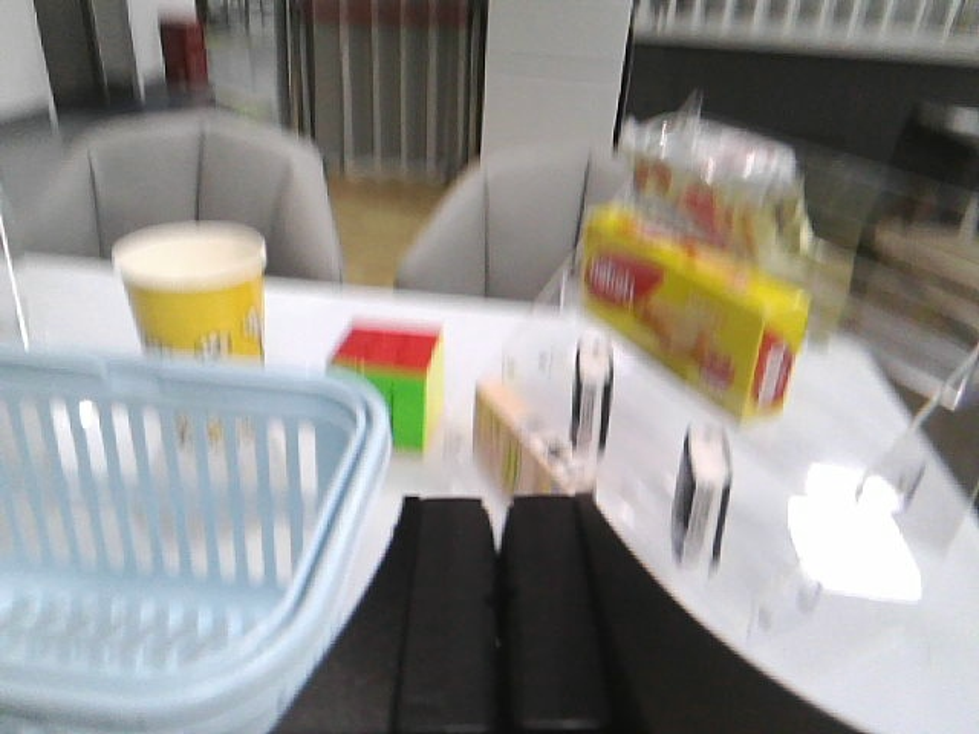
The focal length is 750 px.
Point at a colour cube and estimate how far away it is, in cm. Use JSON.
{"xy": [392, 375], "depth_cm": 63.6}
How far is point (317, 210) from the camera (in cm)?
105.6
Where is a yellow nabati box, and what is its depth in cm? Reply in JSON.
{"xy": [698, 312], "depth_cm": 49.9}
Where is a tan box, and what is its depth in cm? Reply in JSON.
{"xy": [511, 436], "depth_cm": 58.5}
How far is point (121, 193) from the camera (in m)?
1.108
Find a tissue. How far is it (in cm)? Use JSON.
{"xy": [701, 499], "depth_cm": 44.4}
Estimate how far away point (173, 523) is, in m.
0.490
